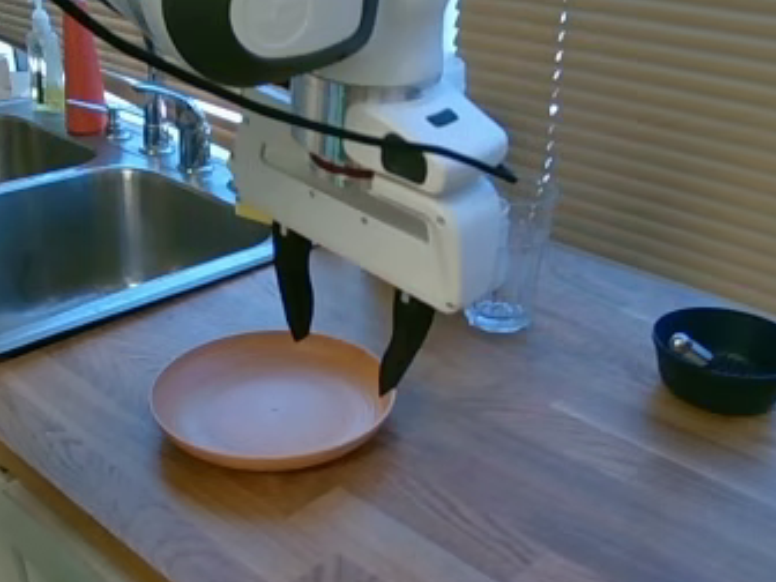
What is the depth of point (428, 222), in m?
0.523
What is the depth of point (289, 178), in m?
0.585
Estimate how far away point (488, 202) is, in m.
0.511
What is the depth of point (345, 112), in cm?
49.5
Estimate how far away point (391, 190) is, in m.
0.514
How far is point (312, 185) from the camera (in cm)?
57.3
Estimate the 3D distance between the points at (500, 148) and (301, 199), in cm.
14.0
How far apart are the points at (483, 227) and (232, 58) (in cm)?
17.0
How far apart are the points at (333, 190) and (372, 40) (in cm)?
11.4
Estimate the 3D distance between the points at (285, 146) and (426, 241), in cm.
11.8
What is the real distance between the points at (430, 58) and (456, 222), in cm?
8.9
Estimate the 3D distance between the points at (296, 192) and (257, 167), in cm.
3.7
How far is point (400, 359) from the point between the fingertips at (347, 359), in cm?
6.5
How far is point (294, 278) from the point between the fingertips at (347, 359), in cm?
6.9
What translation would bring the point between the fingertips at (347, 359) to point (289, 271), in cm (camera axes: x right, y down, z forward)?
-4.1, -6.1, -1.7
